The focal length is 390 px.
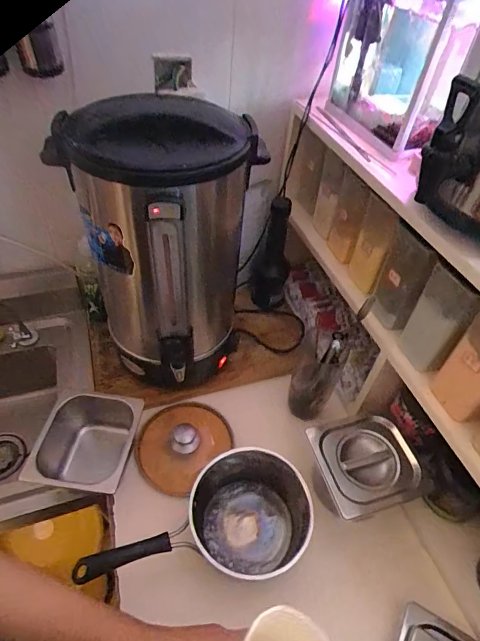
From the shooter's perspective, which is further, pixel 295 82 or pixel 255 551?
pixel 295 82

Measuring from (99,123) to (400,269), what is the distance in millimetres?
503

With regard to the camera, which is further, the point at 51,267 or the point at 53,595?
the point at 51,267

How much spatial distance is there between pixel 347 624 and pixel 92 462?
520mm

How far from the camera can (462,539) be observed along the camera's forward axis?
0.774 m

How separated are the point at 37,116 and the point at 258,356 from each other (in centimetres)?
65.2

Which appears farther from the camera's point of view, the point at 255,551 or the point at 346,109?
the point at 346,109

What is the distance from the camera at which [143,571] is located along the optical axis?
2.040 ft

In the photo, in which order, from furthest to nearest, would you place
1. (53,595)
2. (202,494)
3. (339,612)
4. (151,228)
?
(202,494)
(339,612)
(151,228)
(53,595)

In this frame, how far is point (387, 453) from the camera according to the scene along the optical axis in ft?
2.246

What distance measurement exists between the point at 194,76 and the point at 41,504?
88.2 cm

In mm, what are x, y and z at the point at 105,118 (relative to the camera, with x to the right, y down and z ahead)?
(-188, -283, 549)

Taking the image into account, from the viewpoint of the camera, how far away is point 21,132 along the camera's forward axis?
75.2cm

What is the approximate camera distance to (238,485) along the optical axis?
2.395ft

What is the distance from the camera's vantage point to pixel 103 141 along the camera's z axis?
537 mm

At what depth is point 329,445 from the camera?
67.7 cm

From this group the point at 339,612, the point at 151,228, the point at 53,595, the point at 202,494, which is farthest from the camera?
the point at 202,494

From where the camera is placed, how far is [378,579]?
625 millimetres

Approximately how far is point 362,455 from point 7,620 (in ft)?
1.766

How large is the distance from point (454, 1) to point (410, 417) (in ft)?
2.063

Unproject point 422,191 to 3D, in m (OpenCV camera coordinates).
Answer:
(0.209, -0.148, 0.450)

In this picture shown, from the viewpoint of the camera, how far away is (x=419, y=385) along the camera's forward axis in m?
0.633

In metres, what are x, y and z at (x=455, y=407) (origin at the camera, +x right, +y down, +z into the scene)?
(0.313, 0.127, 0.570)
